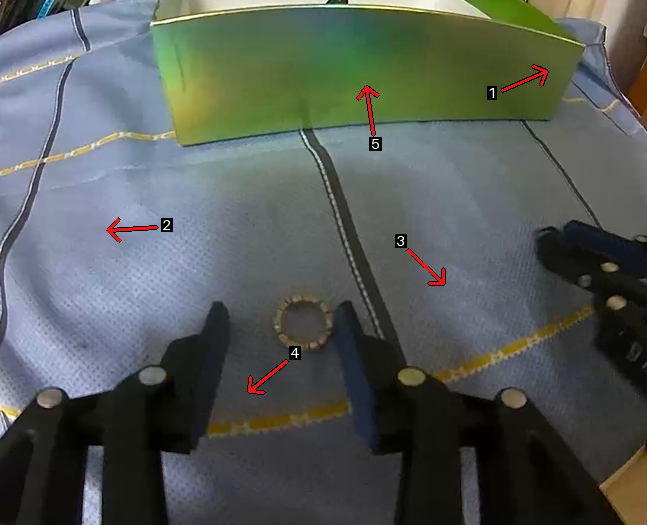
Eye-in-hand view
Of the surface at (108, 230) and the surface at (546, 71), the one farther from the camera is the surface at (546, 71).
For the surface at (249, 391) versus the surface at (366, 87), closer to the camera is the surface at (249, 391).
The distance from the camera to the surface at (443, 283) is 14.8 cm.
